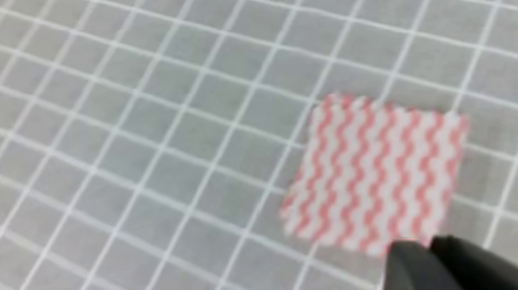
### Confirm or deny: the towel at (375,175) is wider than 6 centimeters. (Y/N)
Y

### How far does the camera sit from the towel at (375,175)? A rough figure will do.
0.41 meters

